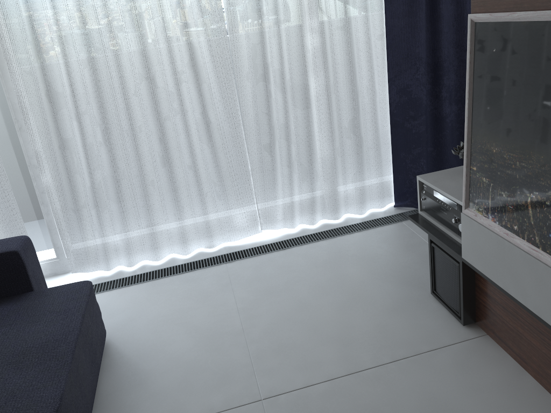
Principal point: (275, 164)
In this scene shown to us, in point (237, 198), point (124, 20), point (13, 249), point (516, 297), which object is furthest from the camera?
point (237, 198)

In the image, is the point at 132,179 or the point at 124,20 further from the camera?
the point at 132,179

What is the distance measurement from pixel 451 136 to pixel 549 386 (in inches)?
68.0

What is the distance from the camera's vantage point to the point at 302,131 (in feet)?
9.19

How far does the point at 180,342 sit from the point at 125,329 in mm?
323

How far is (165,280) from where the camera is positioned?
8.51ft

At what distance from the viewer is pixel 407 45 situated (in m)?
2.78

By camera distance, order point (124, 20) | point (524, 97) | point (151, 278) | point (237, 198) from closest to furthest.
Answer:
point (524, 97)
point (124, 20)
point (151, 278)
point (237, 198)

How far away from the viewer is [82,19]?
234cm

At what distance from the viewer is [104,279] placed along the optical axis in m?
2.70

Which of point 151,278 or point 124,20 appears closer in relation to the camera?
point 124,20

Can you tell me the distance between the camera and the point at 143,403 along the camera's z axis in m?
1.76

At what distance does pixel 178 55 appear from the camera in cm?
254

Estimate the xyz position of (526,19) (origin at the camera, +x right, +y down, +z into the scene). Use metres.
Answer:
(0.69, -0.40, 1.31)

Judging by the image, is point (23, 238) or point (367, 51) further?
point (367, 51)

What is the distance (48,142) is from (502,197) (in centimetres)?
219

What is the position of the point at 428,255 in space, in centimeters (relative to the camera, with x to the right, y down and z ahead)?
(79, 47, 246)

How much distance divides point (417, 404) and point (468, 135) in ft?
3.04

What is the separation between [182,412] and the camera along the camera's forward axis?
1.69 metres

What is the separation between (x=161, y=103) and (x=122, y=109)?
8.3 inches

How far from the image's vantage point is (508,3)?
4.53 ft

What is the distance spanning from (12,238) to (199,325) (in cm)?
93

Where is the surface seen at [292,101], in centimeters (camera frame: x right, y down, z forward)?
(10, -37, 277)
